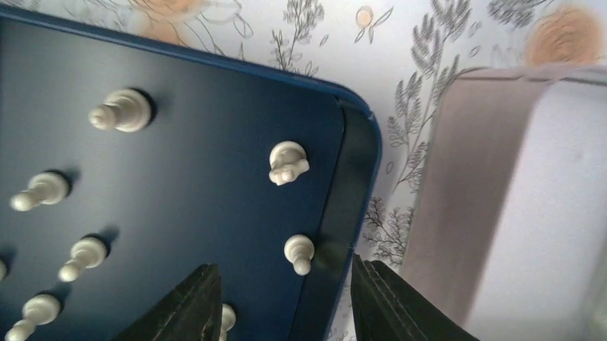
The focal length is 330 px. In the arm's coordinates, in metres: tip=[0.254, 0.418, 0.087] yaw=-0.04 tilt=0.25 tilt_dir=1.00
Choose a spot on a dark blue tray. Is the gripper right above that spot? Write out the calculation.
Dark blue tray: pixel (191, 184)
Going straight down, the gripper lands at: (276, 196)
Offset right in the image ≈ -0.042 m
Offset up in the image ≈ 0.008 m
Image right, in the arm's axes = (cos(yaw), sin(yaw)) = (cos(-0.04), sin(-0.04)) = (0.999, -0.040)
Image up, in the arm's axes = (-sin(yaw), cos(yaw)) = (0.040, 0.999)
Move = offset right × image right + offset up × image up = -0.042 × (0.999, -0.040) + 0.008 × (0.040, 0.999) = (-0.042, 0.010) m
New position = tip + move = (0.254, 0.418) + (-0.042, 0.010) = (0.212, 0.428) m
Length of the move = √((-0.042)² + 0.010²) = 0.043 m
Lined up (within 0.02 m)? 0.043 ≥ 0.02, so no
